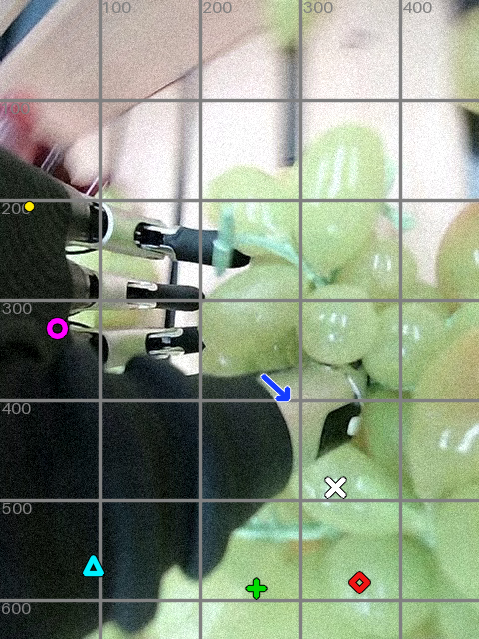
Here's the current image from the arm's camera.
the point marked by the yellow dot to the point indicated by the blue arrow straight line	0.067 meters
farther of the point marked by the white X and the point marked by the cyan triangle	the point marked by the white X
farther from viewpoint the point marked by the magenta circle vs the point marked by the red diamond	the point marked by the red diamond
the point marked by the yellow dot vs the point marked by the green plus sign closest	the point marked by the yellow dot
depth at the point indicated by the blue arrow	0.071 meters
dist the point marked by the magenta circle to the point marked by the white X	0.080 meters
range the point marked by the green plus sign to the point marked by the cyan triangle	0.093 meters
